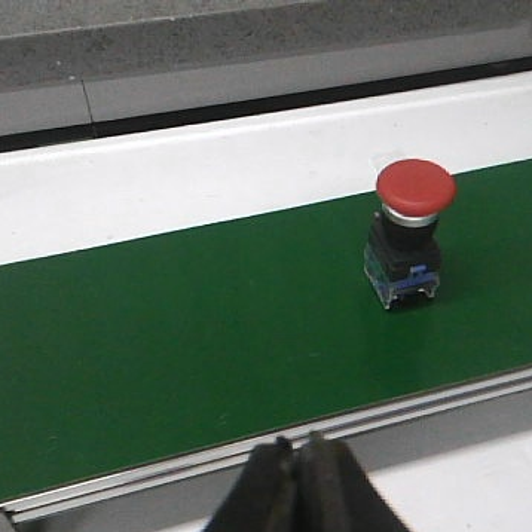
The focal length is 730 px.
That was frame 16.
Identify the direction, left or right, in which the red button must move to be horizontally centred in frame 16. Left
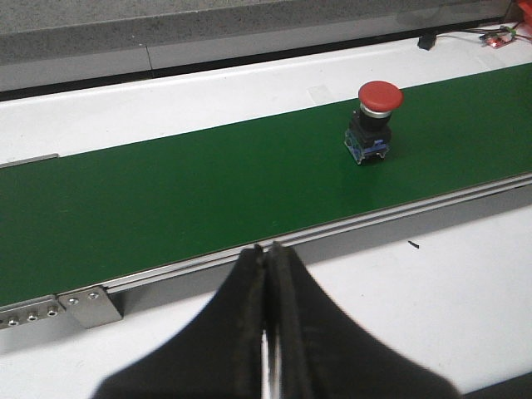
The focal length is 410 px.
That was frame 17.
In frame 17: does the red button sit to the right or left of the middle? Right
